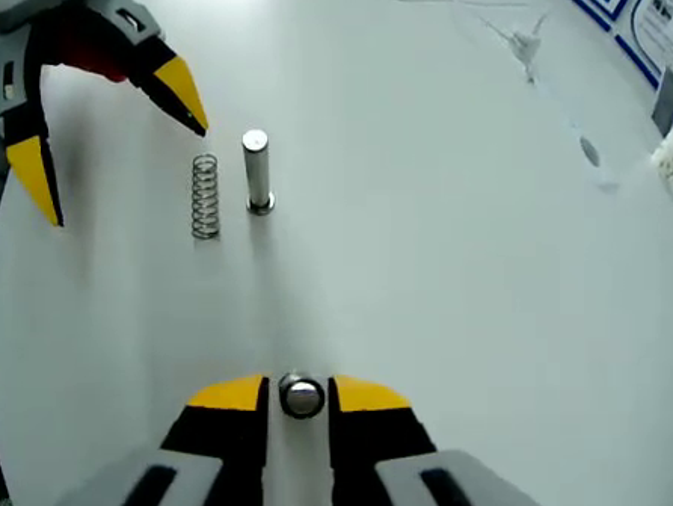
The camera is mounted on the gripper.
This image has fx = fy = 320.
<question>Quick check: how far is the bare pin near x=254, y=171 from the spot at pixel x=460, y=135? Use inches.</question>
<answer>~7.0 inches</answer>
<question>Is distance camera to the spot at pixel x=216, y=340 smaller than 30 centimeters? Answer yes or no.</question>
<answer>Yes.</answer>
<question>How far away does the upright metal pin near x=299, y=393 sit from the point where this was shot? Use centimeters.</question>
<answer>It's 11.5 centimeters away.</answer>
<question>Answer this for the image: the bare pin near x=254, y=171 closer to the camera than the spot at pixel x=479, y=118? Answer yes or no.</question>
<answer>Yes.</answer>
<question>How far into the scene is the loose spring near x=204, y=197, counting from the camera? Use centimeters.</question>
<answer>17.6 centimeters or so.</answer>
